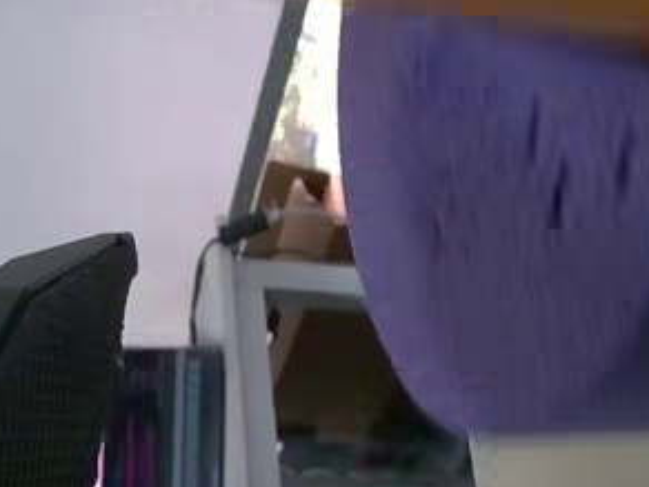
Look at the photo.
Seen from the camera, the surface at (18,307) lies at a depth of 77 millimeters.
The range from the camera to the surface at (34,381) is 76 millimeters.
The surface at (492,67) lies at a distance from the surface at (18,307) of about 47 millimeters.
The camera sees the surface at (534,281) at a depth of 76 millimeters.
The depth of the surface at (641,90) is 60 millimeters.
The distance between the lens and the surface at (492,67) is 78 millimeters.
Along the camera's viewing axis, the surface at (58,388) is 82 millimeters out.
